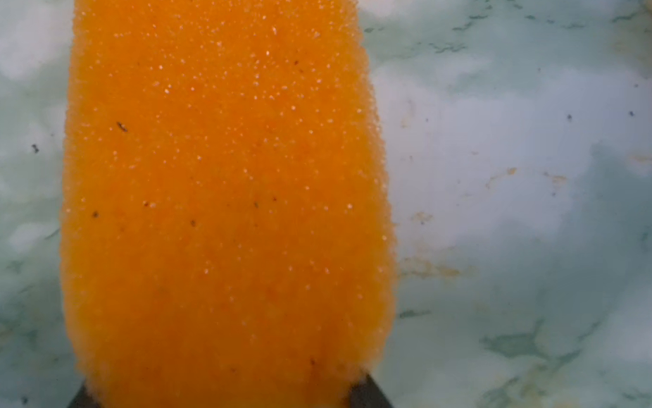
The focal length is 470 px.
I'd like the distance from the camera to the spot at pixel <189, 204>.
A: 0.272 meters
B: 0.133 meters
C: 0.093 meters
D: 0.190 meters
C
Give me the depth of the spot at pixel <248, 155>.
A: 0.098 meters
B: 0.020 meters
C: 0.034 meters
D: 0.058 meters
A
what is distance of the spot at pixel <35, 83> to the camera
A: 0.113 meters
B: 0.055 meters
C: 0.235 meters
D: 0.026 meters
A
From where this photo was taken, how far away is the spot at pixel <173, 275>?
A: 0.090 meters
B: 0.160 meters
A
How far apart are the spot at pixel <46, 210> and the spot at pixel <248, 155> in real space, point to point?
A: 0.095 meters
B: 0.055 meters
B
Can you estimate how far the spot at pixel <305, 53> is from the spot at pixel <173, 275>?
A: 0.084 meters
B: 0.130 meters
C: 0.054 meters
C
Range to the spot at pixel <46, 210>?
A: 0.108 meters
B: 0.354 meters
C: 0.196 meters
A
